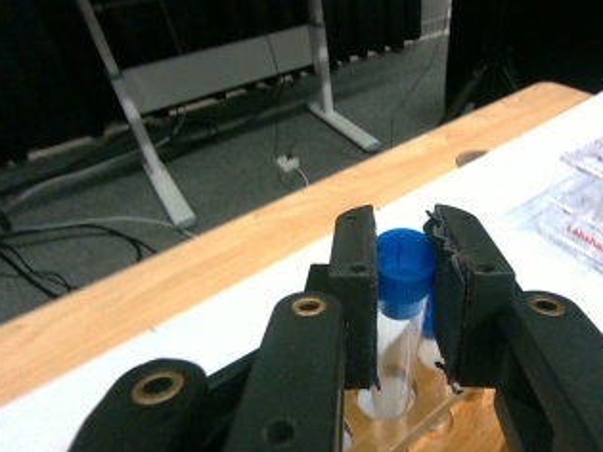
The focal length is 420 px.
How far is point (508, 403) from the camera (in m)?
0.072
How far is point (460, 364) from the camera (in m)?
0.079
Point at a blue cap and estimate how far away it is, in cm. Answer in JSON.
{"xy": [404, 249], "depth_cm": 9.4}
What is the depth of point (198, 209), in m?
1.403
